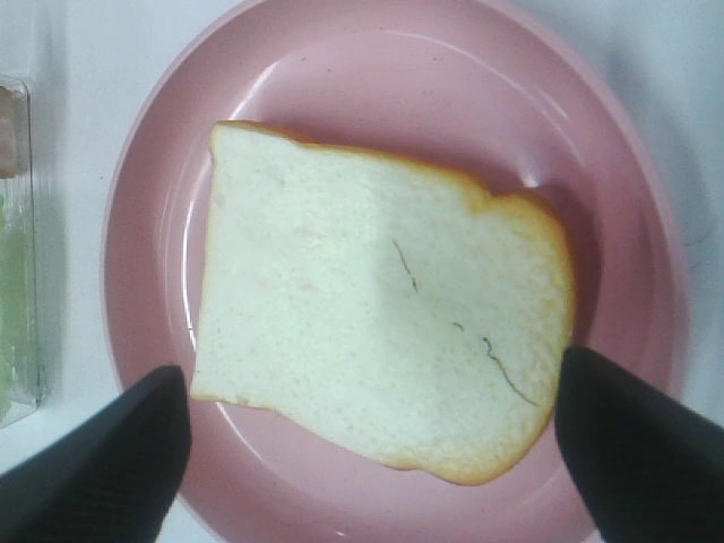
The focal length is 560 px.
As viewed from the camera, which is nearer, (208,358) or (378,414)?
(378,414)

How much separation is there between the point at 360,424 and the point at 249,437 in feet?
0.223

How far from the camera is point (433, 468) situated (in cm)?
18.4

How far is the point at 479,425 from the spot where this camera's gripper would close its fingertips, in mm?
68

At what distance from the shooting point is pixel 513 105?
178 mm

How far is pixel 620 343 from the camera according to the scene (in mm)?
166

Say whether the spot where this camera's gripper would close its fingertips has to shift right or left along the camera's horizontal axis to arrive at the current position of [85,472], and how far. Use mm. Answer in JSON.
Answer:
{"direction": "left", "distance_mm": 39}

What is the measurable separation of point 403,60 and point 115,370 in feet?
0.565

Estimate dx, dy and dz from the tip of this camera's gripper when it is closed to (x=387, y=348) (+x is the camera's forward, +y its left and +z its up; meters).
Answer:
(0.064, -0.008, 0.000)

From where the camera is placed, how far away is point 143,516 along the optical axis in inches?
3.86

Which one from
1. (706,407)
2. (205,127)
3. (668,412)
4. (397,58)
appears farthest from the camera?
(205,127)

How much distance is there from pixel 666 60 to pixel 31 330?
0.313 meters

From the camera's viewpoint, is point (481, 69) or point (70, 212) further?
point (70, 212)

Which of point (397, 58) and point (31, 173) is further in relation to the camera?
point (31, 173)

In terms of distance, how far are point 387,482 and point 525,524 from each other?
0.052 meters

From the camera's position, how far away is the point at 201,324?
21.4 cm

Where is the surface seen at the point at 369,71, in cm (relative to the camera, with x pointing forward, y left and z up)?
(20.1, -0.3, 6.4)

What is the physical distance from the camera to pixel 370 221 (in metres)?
0.184

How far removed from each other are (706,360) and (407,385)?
0.089 metres

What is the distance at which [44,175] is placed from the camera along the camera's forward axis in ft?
0.970

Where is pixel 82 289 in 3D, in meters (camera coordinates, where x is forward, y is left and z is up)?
(0.290, 0.142, -0.019)

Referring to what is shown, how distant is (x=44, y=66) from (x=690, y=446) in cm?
31.8

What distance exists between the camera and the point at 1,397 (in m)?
0.298

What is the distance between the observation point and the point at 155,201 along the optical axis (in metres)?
0.241

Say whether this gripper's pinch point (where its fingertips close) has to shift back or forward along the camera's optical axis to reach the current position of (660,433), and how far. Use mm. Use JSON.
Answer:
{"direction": "back", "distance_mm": 36}

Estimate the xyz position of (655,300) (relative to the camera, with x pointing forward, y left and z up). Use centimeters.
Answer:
(15.4, -7.9, -1.3)

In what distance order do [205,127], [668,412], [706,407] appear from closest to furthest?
[668,412]
[706,407]
[205,127]
